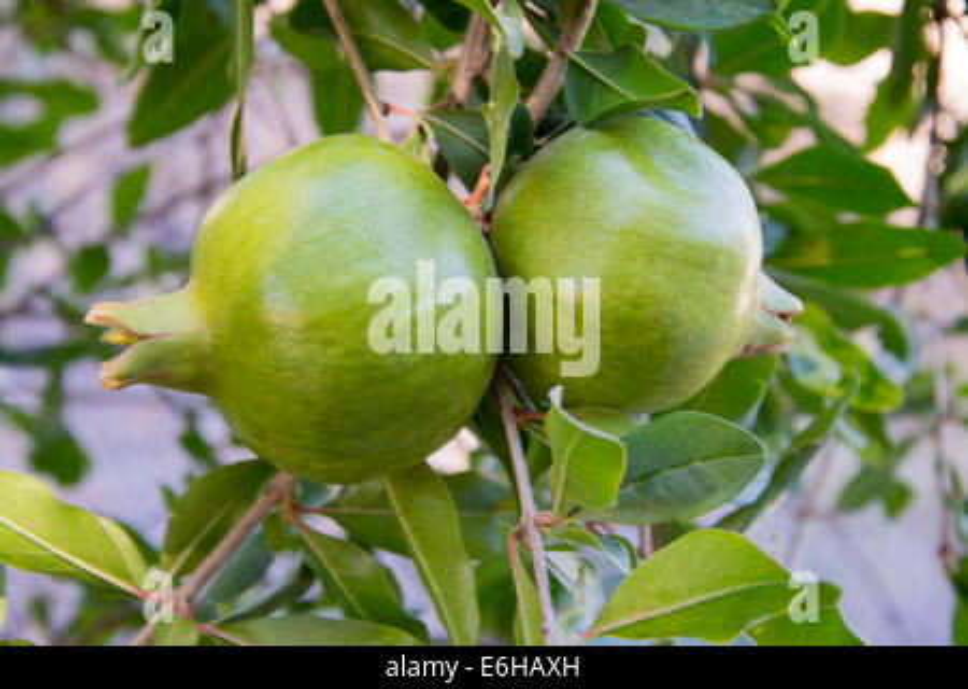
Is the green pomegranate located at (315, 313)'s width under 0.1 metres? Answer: yes
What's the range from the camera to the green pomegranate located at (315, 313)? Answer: 0.291 metres
